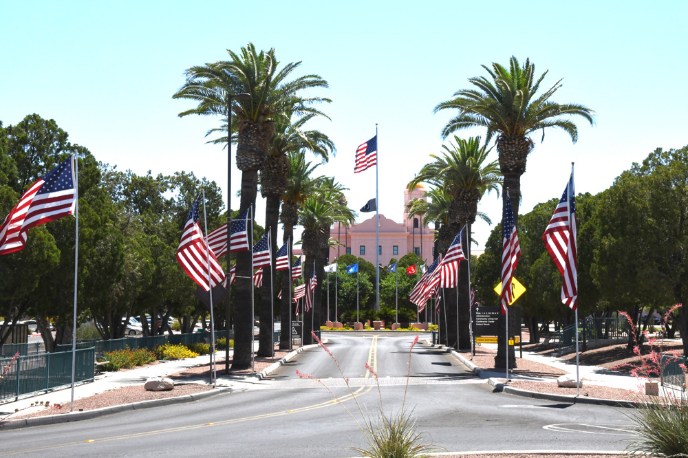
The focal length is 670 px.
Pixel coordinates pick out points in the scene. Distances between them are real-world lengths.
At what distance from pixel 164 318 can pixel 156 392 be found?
28.3m

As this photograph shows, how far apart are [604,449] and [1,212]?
19582mm

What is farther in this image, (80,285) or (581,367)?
(581,367)

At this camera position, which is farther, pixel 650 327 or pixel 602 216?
pixel 650 327

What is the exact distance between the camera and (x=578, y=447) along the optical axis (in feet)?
35.6

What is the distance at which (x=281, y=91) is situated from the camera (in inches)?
1133

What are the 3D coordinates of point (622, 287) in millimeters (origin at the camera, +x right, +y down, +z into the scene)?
(12656, 2675, 30562)

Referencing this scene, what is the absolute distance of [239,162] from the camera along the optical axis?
28.2 meters

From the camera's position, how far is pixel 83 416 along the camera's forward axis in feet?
52.3

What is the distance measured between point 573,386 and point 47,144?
75.1 ft

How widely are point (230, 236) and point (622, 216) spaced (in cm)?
1790

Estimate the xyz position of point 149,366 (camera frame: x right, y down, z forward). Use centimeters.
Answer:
(-893, 634, 3089)

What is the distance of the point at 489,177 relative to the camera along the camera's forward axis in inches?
1551

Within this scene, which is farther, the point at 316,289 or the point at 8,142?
the point at 316,289

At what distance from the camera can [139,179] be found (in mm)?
64938

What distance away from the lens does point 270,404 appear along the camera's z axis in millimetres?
17500

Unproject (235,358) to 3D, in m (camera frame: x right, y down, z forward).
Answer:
(-4.42, 5.29, 27.41)

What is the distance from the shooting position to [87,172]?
2928 centimetres

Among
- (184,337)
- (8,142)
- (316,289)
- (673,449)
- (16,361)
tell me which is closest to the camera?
(673,449)

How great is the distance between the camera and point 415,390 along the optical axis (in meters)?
20.6

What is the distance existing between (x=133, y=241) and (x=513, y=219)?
20.8 metres

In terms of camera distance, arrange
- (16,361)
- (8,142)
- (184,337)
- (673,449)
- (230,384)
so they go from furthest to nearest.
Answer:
(184,337), (8,142), (230,384), (16,361), (673,449)

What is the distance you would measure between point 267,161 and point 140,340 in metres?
11.0
